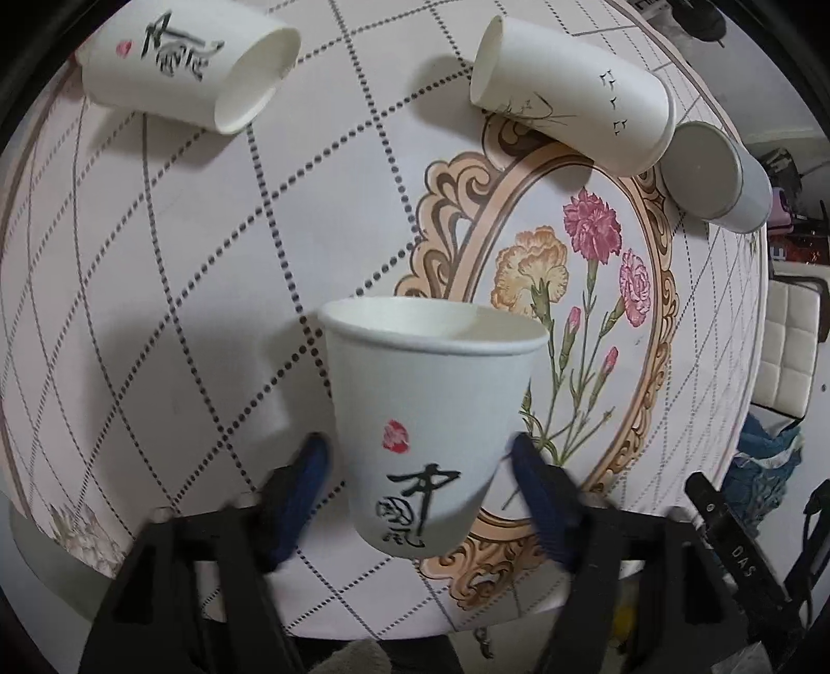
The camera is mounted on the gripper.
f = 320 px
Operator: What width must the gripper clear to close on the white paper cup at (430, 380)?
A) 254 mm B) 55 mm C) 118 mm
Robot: B
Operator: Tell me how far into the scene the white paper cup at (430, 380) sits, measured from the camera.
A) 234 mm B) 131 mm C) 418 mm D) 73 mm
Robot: D
